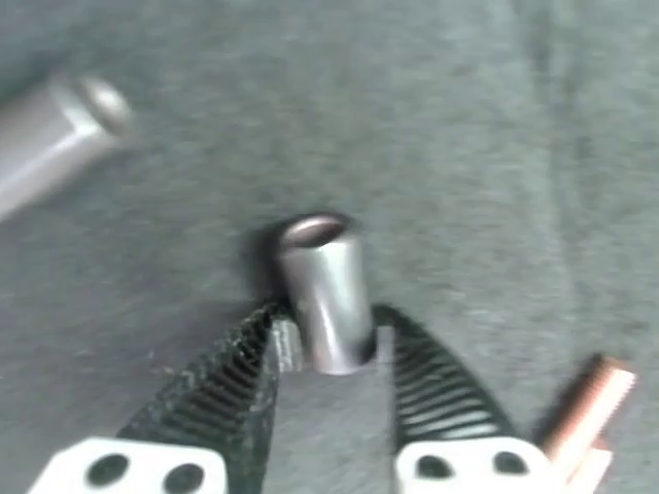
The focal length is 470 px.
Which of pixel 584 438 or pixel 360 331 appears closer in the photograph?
pixel 360 331

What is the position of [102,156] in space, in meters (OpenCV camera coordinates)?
(-0.054, -0.020, 0.113)

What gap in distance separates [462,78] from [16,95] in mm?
103

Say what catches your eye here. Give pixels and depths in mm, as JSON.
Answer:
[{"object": "held sleeve", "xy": [324, 289], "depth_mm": 109}]

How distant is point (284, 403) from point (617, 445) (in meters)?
0.111

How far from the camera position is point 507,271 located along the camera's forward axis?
0.127 m

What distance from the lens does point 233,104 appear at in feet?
0.356

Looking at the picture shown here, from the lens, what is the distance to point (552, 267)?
12.6 centimetres

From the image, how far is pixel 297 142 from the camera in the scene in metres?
0.112

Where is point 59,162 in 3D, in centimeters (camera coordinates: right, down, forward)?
(-6.3, -1.9, 11.0)

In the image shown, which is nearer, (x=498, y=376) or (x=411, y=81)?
(x=411, y=81)

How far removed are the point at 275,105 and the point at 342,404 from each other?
9.3 cm

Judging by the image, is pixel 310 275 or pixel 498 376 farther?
pixel 498 376

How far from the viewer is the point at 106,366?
138mm

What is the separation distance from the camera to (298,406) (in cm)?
14.7

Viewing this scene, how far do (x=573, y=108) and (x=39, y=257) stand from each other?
13.8cm

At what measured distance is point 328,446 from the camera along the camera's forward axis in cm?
15.4

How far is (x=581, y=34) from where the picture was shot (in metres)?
0.103
